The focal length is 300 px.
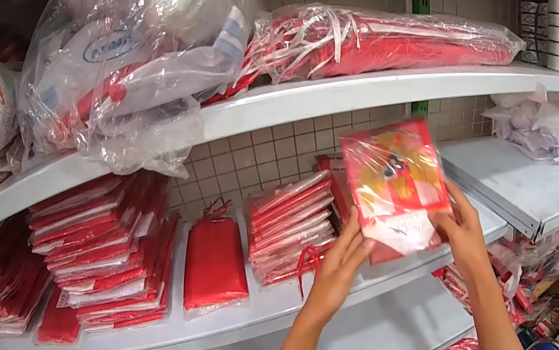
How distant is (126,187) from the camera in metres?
0.426

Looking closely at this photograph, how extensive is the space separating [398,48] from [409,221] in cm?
24.0

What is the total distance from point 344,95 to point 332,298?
22.7 cm

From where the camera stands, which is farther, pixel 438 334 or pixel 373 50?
pixel 438 334

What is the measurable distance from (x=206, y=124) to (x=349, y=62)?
17.3cm

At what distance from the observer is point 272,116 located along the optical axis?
0.282m

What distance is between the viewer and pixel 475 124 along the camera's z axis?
784 millimetres

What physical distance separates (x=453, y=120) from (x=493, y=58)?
1.359 ft

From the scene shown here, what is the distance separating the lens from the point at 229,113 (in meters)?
0.271

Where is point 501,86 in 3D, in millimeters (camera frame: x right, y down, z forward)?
(300, -135, 314)

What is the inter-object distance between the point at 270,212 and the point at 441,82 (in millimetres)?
307

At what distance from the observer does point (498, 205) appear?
0.493m

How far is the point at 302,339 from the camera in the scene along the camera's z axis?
316mm

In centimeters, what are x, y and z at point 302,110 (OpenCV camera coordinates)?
(2.1, -6.3, 28.6)

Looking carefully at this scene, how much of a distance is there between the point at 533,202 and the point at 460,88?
0.358m

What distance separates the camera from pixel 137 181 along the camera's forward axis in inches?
19.05

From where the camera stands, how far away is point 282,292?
0.446 meters

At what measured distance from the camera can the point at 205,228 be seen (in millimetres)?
584

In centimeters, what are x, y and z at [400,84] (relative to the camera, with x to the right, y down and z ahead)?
(12.8, -10.2, 29.4)
